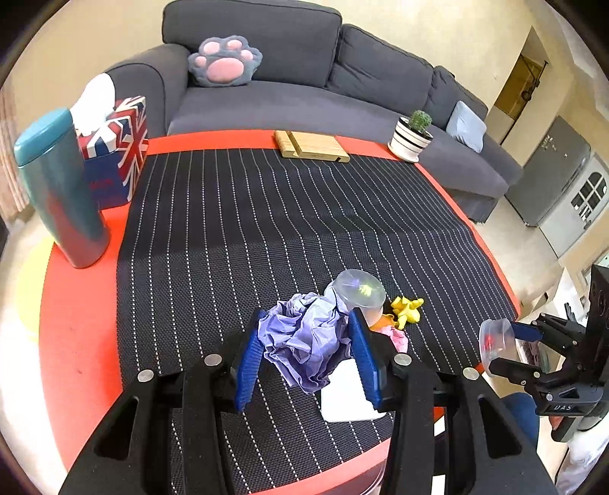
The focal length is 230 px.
- lens-to-spot at pixel x=166, y=183 distance: 26.2 centimetres
- the crumpled purple paper ball seen at x=304, y=342 depth estimate: 10.8 centimetres
- the potted cactus seen at x=413, y=136 ↔ the wooden stand seen at x=310, y=144 distance: 25.2 centimetres
- nearer the camera, the potted cactus seen at x=413, y=136 or the spot at pixel x=431, y=355: The spot at pixel x=431, y=355
- point-to-point distance the spot at pixel x=166, y=183–the crumpled purple paper ball seen at x=304, y=342: 28.0 centimetres
